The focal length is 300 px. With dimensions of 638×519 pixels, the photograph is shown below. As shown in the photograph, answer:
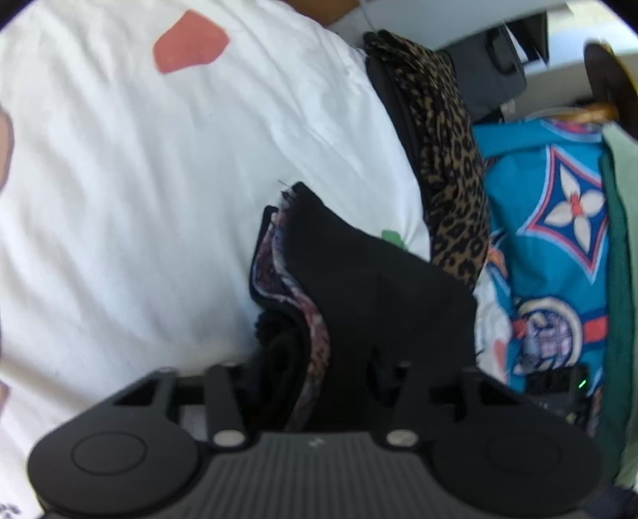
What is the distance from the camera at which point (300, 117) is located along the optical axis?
196 mm

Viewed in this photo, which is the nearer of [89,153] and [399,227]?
[89,153]

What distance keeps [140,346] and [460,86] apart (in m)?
0.846

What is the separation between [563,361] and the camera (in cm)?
38.8

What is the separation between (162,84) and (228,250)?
4.29 inches

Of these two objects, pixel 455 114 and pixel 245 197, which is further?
pixel 455 114

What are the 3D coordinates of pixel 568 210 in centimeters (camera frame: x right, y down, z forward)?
(41.5, -11.3, 34.9)

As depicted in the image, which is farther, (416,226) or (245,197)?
(416,226)

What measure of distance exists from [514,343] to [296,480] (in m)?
0.585

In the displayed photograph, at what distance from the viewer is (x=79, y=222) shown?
94 millimetres

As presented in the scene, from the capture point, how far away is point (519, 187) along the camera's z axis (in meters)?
0.394

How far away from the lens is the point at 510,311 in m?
0.482

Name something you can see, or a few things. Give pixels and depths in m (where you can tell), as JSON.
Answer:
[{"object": "leopard-print garment", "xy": [451, 160], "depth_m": 0.249}, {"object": "black garment", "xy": [379, 280]}, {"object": "green cloth", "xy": [622, 280]}, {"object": "white sheet", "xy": [160, 180], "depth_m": 0.120}, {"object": "blue patterned cloth", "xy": [550, 240], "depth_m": 0.378}]

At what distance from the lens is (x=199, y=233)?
0.426 ft

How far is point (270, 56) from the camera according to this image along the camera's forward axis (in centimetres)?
18.5

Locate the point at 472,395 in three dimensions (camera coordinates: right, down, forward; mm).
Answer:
(44, 33, 71)

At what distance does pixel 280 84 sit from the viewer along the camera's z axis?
7.38 inches

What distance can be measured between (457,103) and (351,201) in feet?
0.705
